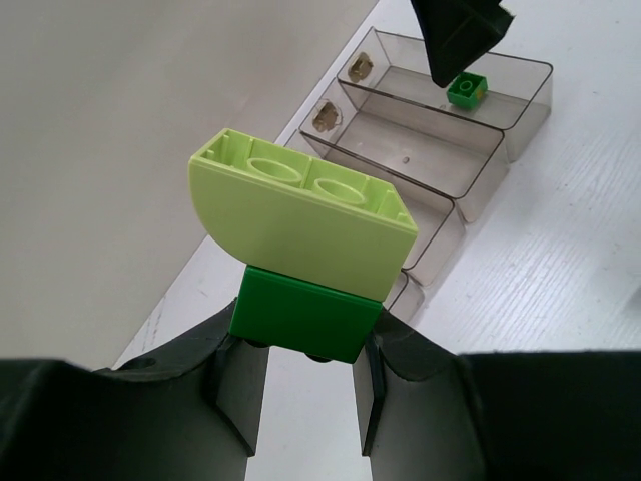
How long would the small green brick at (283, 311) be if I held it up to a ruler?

0.03m

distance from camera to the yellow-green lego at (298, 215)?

0.08m

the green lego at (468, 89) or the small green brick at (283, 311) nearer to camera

The small green brick

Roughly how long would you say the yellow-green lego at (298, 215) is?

0.05m

